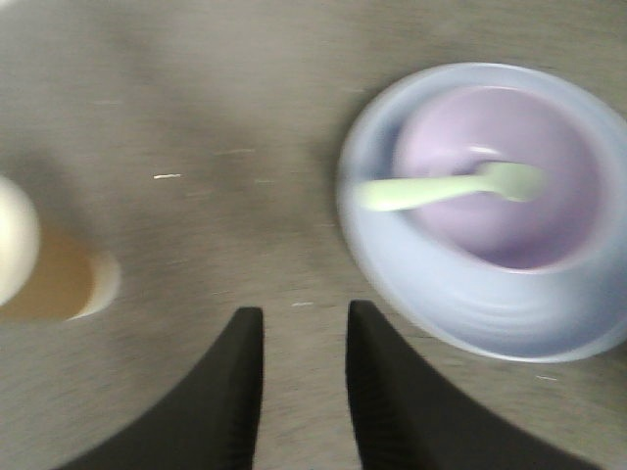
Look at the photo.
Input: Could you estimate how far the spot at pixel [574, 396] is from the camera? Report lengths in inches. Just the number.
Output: 13.1
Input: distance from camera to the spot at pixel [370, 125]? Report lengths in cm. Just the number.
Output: 36.4
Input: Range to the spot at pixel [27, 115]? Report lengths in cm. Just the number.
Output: 43.0
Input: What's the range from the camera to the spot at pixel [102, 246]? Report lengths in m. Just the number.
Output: 0.389
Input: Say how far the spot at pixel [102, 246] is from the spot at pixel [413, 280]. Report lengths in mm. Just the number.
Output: 243
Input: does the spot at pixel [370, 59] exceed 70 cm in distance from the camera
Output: No
